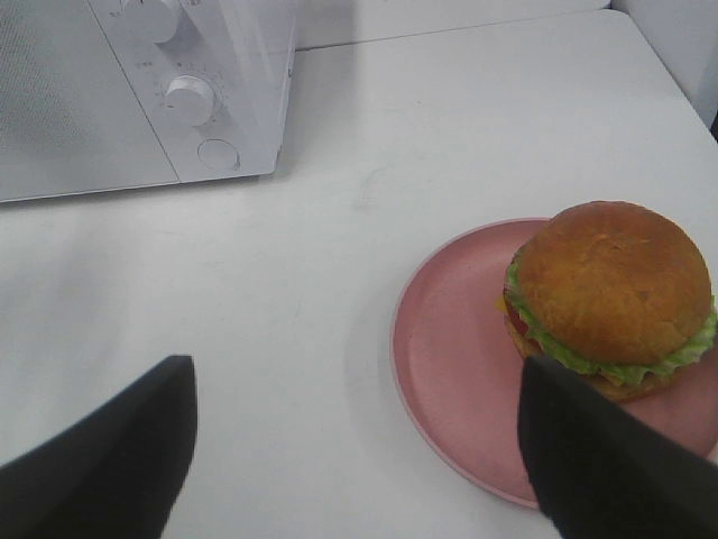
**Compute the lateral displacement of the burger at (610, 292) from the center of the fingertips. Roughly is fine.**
Approximately 5 inches right.

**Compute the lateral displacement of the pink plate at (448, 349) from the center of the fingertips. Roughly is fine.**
Approximately 3 inches right.

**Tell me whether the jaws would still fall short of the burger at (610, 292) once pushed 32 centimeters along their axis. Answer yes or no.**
No

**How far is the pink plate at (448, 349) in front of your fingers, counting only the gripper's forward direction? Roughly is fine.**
Still 9 inches.

